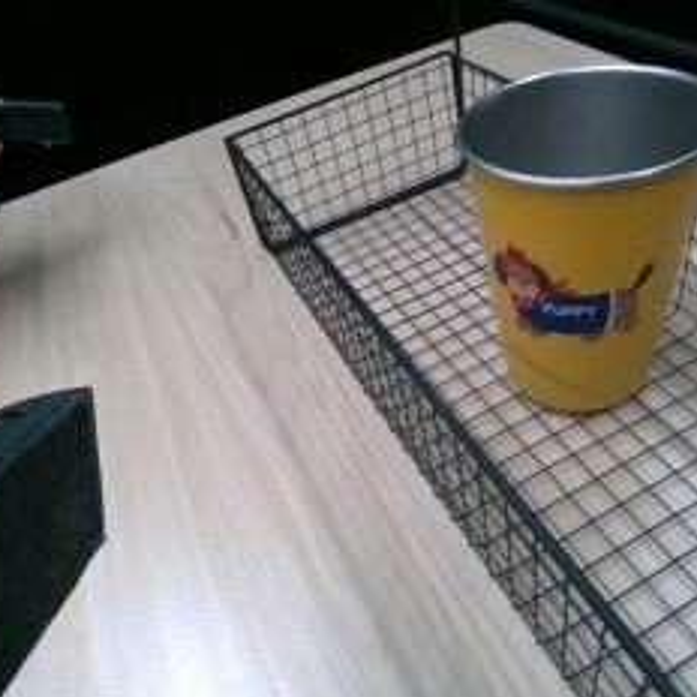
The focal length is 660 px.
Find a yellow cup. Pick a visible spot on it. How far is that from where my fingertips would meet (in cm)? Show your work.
Where the fingertips would meet: at (402, 398), depth ≈ 11.2 cm
Yellow cup: at (590, 244), depth ≈ 20.2 cm
Forward = object depth - fingertip depth = 20.2 - 11.2 = 9.0 cm
Right of the fingertips ≈ 6.5 cm
Down from the fingertips ≈ -4.2 cm
Straight-line distance = √(forward² + right² + down²) = √(9.0² + 6.5² + (-4.2)²) = 11.9 cm
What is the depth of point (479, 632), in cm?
21.5
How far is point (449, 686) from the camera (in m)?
0.205
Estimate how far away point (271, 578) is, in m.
0.245
